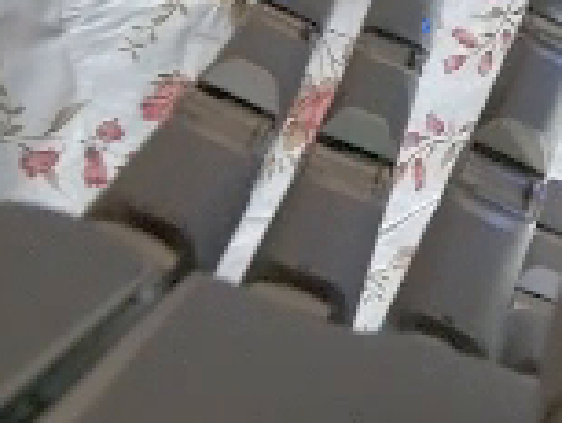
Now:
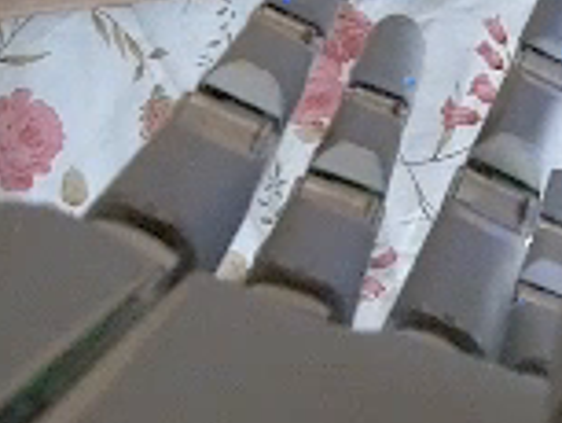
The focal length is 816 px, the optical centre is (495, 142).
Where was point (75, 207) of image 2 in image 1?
out of view
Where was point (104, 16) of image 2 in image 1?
out of view
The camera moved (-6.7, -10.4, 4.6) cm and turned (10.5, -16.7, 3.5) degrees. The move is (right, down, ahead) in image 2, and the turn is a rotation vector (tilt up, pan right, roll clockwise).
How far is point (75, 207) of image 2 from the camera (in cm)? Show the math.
In image 1: out of view, so can't triangulate
Estimated depth ≈ 60.4 cm
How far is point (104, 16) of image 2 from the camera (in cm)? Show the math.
In image 1: out of view, so can't triangulate
Estimated depth ≈ 60.8 cm
